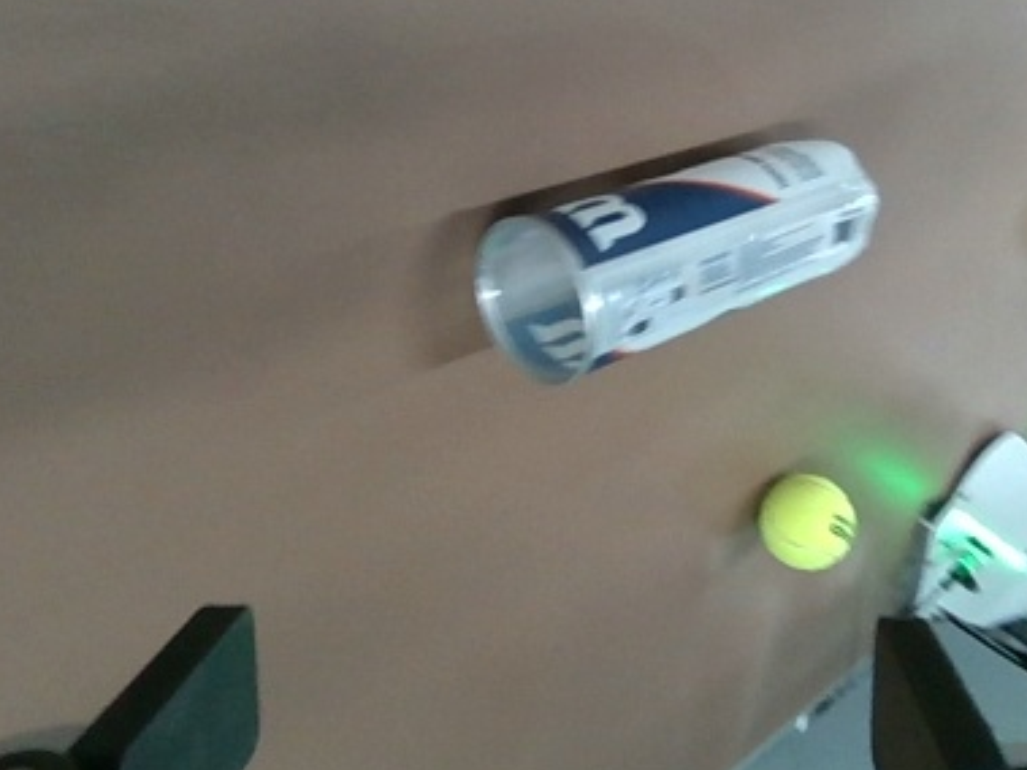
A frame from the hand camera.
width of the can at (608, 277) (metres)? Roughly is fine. It's about 0.07 m across.
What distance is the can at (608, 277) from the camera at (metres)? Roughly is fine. Its depth is about 0.43 m.
